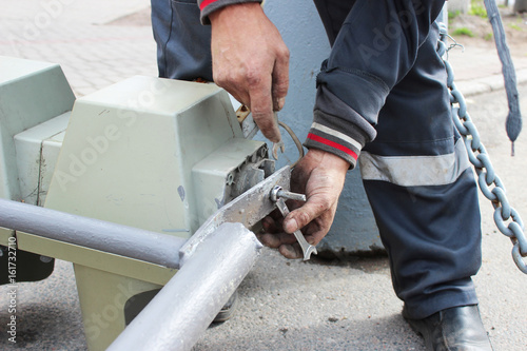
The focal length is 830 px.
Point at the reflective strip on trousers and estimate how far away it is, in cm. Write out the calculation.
Pixel: (415, 168)
Opposite edges: (360, 170), (469, 166)
Span in the image = sqrt((469 - 360)^2 + (170 - 166)^2) = 109 px
True span: about 19.1 cm
Depth = focal length * true span / span in the image = 830 * 19.1 / 109 = 145.4 cm
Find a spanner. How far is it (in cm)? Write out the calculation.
Pixel: (285, 212)
Opposite edges: (278, 187), (310, 256)
Span in the image = sqrt((310 - 278)^2 + (256 - 187)^2) = 76 px
True span: about 10.5 cm
Depth = focal length * true span / span in the image = 830 * 10.5 / 76 = 114.7 cm
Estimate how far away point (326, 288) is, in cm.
169.7
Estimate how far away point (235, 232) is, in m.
0.956
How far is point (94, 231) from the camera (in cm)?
100.9
